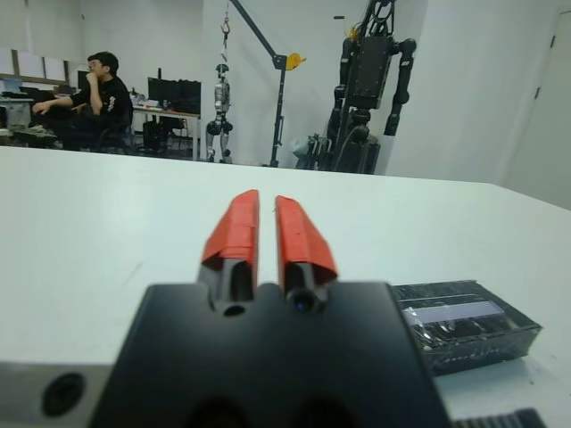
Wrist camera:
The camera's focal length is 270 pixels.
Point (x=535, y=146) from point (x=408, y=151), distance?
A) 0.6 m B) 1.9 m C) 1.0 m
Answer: C
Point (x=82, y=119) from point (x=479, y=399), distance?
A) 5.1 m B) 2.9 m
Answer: B
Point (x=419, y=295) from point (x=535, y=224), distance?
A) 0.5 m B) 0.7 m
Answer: A
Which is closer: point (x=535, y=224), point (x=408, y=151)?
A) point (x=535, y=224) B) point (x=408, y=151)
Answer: A
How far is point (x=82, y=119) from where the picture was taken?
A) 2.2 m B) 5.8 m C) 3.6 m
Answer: A
